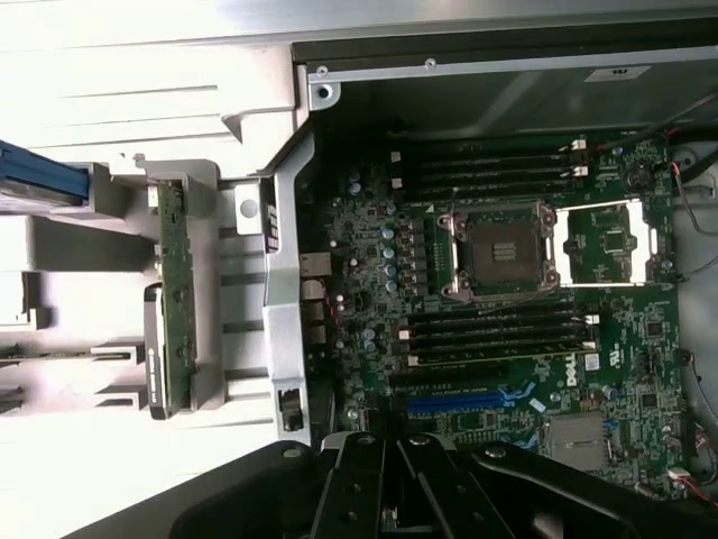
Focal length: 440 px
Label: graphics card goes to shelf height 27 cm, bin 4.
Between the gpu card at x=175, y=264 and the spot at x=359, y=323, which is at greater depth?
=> the spot at x=359, y=323
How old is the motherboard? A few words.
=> Can't tell from the photo.
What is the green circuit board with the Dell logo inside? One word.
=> Case
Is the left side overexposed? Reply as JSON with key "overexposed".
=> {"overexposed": true}
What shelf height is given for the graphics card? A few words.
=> 27 cm
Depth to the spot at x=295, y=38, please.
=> approximately 36.5 cm
